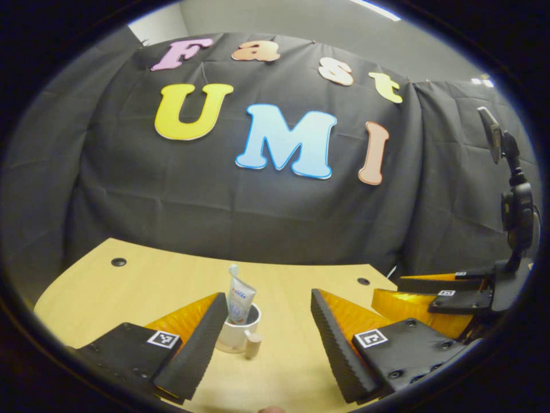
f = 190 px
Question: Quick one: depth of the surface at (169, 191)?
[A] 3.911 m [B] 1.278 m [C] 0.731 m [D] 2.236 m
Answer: C

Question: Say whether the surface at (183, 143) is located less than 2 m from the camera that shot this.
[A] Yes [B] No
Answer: A

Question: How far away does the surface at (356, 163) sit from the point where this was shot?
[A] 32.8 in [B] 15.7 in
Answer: A

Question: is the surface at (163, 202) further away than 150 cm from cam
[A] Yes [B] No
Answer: B

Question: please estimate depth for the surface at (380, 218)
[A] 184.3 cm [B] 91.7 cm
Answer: B

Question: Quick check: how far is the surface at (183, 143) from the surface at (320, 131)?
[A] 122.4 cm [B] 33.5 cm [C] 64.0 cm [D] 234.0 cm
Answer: C

